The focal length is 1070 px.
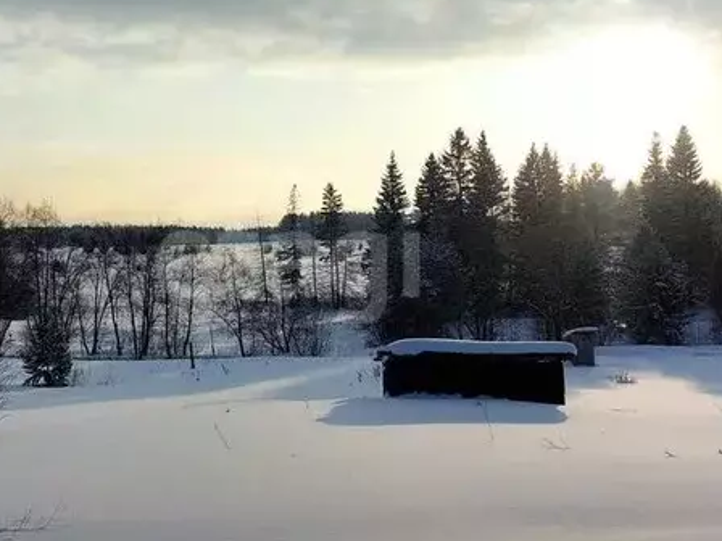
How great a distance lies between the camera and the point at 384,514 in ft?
29.3

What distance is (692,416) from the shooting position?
1945cm

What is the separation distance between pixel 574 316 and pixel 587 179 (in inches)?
1038

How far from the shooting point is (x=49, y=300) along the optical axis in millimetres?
46436

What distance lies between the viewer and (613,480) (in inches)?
438

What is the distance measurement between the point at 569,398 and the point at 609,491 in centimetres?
1144

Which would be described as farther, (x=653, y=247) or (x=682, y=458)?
(x=653, y=247)

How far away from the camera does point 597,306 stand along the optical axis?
50858mm

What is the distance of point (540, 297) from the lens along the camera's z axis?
51.9 m

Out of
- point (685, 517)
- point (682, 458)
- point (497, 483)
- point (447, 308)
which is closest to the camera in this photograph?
point (685, 517)

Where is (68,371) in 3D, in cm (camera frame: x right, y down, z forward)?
(-742, 256, 2665)

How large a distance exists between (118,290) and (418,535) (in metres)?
49.4

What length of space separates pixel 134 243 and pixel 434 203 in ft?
59.9

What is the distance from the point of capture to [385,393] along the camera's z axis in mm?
19850

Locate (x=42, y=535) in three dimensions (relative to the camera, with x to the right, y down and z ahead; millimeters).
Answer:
(-2400, 1999, 7920)

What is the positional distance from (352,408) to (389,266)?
3627 centimetres

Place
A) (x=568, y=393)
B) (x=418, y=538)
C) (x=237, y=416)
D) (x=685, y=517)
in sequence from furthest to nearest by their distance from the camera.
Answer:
1. (x=568, y=393)
2. (x=237, y=416)
3. (x=685, y=517)
4. (x=418, y=538)

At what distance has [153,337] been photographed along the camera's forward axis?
54.1 meters

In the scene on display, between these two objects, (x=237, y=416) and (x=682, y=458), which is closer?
(x=682, y=458)

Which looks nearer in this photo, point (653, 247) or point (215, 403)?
point (215, 403)

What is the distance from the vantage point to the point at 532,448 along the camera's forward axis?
13796 millimetres

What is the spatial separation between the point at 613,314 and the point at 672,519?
149ft

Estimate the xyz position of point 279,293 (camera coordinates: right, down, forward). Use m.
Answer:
(-4.88, 1.40, 63.32)
